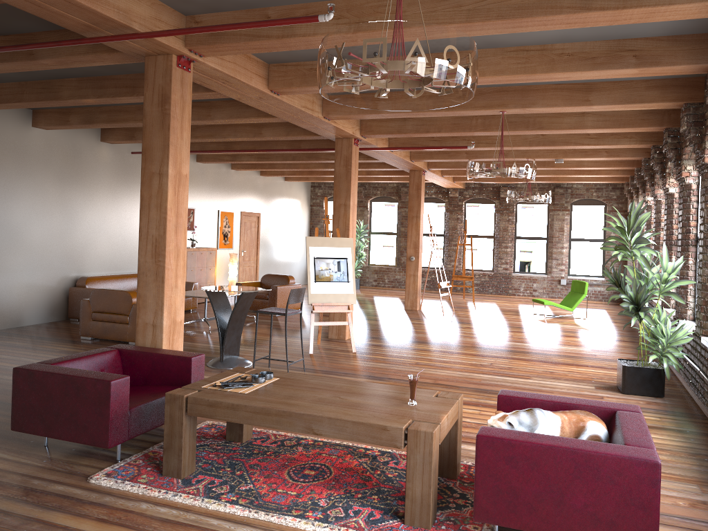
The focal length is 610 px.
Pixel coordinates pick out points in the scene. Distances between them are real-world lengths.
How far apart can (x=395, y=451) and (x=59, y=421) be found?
2349 millimetres

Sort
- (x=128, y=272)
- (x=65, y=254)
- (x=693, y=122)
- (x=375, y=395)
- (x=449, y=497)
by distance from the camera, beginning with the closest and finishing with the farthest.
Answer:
(x=449, y=497) < (x=375, y=395) < (x=693, y=122) < (x=65, y=254) < (x=128, y=272)

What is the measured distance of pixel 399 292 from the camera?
58.7 ft

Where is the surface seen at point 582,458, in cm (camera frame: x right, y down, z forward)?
(111, 107, 297)

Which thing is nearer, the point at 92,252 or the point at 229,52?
the point at 229,52

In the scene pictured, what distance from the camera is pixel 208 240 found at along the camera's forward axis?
14.3 m

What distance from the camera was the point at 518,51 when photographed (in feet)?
18.5

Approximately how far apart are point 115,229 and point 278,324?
361cm

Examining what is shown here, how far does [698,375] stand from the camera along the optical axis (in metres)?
6.42

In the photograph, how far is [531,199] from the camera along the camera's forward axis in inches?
431

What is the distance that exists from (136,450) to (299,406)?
4.90 ft

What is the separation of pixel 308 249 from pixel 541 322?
5944 mm

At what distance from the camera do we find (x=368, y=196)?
62.2 ft

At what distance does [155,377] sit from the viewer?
4.93m

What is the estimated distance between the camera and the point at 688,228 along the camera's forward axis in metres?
7.67

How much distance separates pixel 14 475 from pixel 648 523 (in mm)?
3679

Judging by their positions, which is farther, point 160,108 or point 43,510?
point 160,108

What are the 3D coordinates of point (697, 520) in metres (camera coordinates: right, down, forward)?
(2.01, 1.66, 3.58)

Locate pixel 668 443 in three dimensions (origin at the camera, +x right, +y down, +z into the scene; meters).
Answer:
(2.56, 1.68, 4.98)

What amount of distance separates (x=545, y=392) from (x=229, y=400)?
3982mm

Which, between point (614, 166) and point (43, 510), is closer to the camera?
point (43, 510)

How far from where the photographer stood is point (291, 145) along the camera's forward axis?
37.1ft

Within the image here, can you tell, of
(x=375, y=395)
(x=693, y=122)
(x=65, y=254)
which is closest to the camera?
(x=375, y=395)
